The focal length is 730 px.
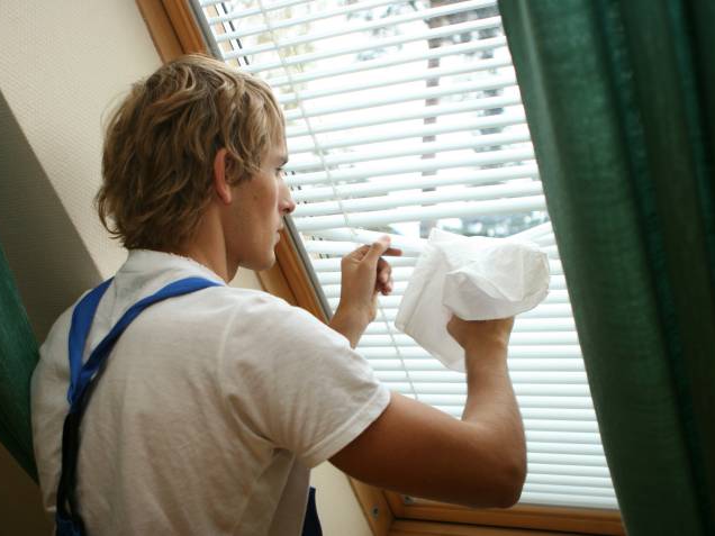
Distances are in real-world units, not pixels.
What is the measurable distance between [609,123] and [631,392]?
400mm

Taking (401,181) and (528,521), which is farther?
(528,521)

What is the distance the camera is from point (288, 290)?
178cm

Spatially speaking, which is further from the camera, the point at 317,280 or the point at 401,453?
the point at 317,280

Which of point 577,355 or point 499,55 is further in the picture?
point 577,355

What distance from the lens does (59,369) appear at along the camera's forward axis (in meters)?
1.12

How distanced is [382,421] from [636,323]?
39cm

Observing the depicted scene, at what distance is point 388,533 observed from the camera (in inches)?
80.8

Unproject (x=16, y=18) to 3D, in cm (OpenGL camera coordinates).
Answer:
(-57, 42, -122)

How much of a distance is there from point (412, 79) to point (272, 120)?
0.33m

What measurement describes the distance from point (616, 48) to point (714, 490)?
703mm

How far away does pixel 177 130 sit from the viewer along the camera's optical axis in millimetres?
1117

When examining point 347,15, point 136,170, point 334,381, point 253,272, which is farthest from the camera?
point 253,272

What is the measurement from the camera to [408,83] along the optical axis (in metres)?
1.43

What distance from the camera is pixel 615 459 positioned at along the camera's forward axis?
115 cm

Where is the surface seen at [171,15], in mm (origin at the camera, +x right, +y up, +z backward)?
(-386, 525, -1510)

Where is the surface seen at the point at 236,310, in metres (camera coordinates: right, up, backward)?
(-0.16, -0.06, -0.96)

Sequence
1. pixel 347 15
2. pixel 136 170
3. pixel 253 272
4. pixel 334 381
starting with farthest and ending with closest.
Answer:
pixel 253 272
pixel 347 15
pixel 136 170
pixel 334 381

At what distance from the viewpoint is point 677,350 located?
3.60ft

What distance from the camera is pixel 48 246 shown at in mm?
1315

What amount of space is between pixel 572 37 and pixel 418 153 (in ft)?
1.94

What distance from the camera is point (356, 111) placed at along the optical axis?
1517 millimetres

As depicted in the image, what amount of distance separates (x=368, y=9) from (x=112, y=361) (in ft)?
2.61
